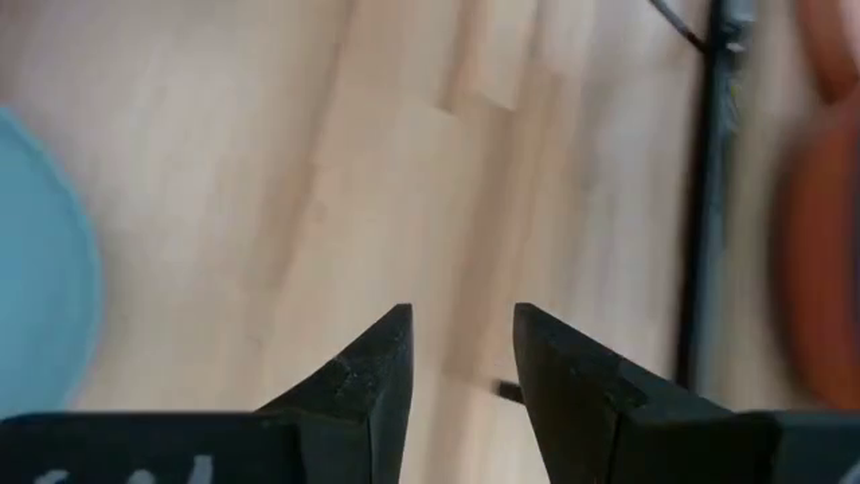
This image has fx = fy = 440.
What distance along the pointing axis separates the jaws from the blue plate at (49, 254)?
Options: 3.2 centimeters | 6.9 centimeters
6.9 centimeters
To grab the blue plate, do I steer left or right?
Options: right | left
left
